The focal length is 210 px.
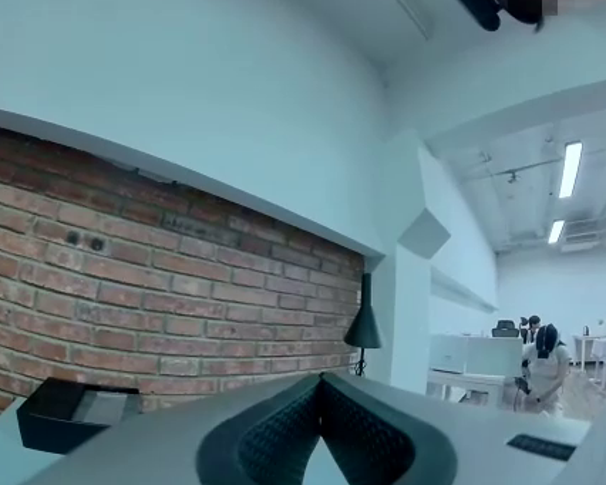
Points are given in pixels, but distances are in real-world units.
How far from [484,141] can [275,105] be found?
1201 millimetres

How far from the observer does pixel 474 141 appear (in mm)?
1003

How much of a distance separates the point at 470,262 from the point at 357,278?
6.623 feet

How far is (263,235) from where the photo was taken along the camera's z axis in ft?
2.487

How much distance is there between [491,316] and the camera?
3427 millimetres

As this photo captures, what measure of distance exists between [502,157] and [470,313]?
86.68 inches

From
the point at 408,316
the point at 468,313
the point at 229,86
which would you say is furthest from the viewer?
the point at 468,313

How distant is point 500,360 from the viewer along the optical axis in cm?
83.5

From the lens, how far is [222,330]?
0.602 m

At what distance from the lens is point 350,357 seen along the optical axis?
2.945ft

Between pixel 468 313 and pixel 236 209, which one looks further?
pixel 468 313

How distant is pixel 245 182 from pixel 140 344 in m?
0.529

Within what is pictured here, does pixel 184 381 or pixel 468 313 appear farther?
pixel 468 313

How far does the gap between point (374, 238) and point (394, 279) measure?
8.32 inches

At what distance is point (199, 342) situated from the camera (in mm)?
553

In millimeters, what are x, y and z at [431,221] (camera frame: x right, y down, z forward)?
(626, -116, 942)

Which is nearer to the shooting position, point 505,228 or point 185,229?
point 185,229

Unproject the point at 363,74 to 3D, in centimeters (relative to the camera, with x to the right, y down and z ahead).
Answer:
(39.3, -117.8, 126.5)

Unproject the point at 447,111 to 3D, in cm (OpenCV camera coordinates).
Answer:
(82.6, -79.8, 101.3)

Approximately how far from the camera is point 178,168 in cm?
50.8

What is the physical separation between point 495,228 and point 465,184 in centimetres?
178.1

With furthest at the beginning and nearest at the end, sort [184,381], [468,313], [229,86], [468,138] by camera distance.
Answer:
1. [468,313]
2. [468,138]
3. [229,86]
4. [184,381]

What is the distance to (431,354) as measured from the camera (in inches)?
45.18
